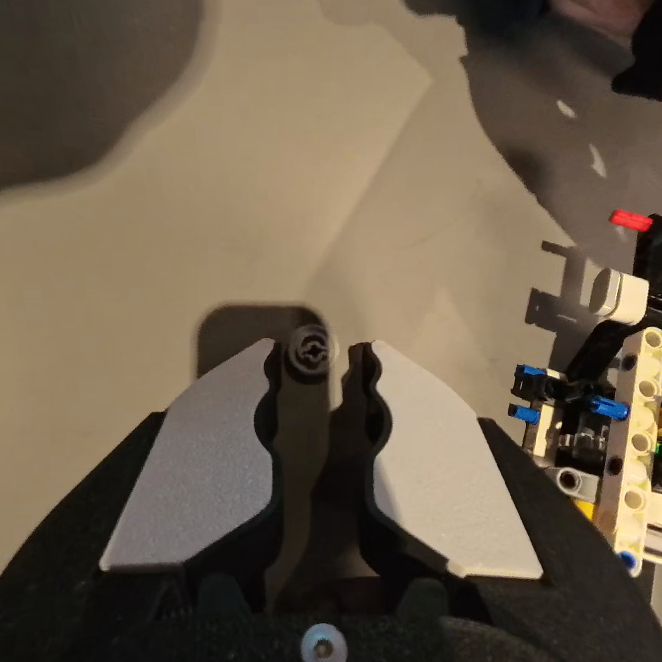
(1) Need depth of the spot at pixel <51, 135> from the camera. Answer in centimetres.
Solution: 16.5 centimetres
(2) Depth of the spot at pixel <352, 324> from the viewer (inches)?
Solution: 6.1 inches
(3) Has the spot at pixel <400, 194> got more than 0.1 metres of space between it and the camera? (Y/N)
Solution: Y
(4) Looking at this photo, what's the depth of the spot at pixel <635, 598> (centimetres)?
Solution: 5.7 centimetres
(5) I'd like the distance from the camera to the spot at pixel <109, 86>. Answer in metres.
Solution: 0.175 metres
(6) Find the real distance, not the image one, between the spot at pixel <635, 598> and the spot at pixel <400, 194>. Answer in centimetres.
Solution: 15.3 centimetres
